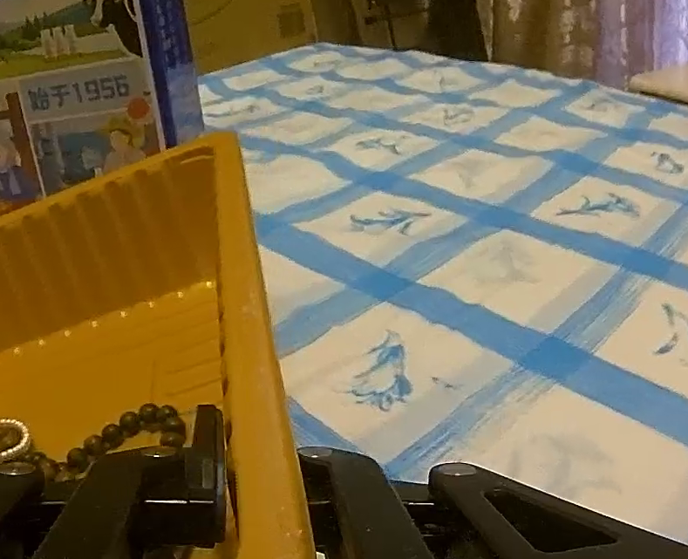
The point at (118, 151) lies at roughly 42 cm from the camera.
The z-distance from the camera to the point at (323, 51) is 98 cm.
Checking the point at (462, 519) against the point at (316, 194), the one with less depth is the point at (462, 519).
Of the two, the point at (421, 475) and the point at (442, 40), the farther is the point at (442, 40).
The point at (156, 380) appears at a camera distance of 24 cm.
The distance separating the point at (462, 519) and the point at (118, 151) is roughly 40 cm.
